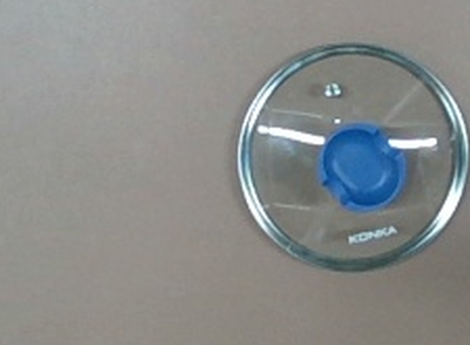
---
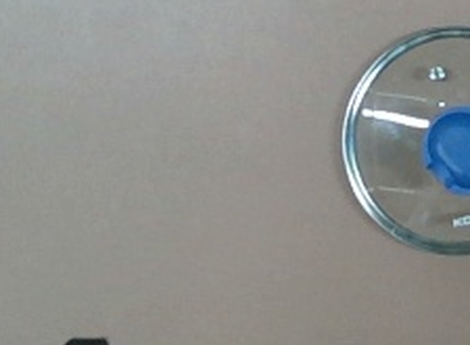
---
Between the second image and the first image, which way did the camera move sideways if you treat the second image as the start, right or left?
Right

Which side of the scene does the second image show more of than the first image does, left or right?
Left

